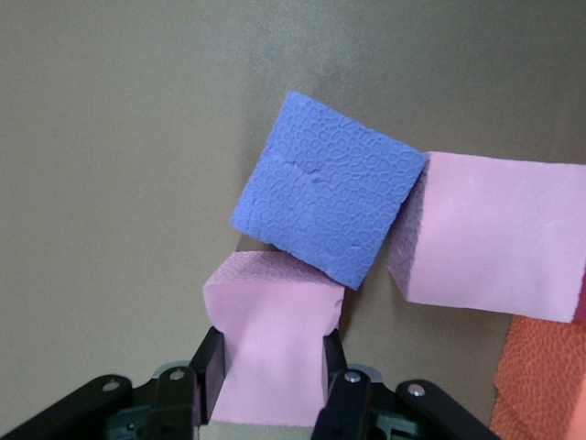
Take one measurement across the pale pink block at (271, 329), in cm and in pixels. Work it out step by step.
Real size ≈ 7.4 cm
Opposite edges: (268, 423), (275, 252)
Size in pixels = √((275 − 268)² + (423 − 252)²) = 171 px
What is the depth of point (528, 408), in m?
0.165
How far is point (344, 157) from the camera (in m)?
0.136
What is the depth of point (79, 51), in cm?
20.2
